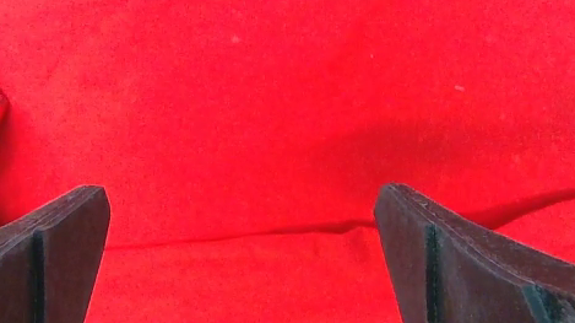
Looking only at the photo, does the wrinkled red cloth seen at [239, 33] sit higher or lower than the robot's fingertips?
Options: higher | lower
higher
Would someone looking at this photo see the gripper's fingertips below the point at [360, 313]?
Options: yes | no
no
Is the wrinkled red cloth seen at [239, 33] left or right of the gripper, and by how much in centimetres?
left: 0.3 cm
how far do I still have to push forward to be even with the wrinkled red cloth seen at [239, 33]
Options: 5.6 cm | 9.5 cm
9.5 cm
